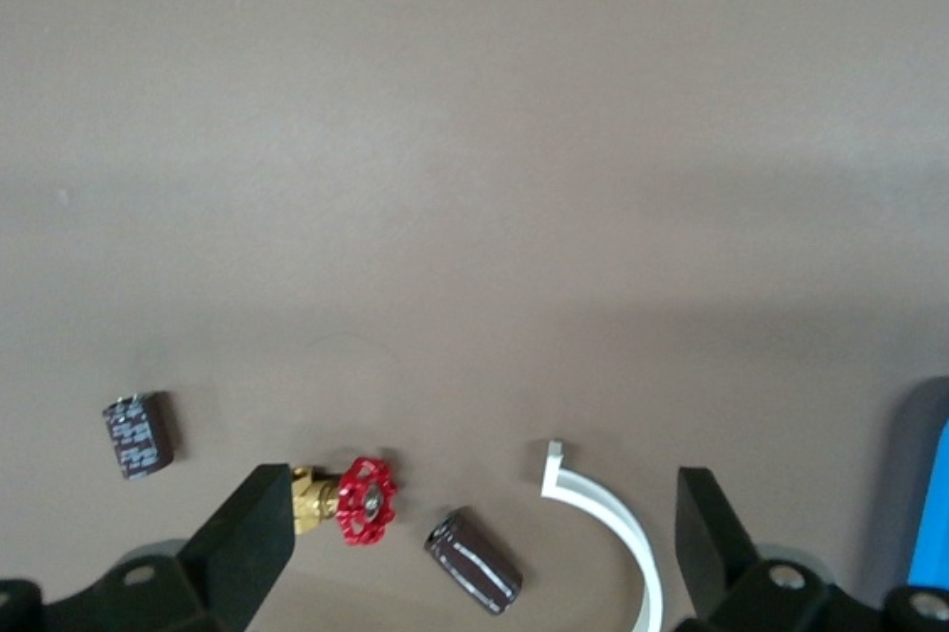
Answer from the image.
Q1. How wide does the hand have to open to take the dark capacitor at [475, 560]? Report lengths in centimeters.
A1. 3.1

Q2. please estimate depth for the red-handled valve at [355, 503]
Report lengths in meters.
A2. 0.378

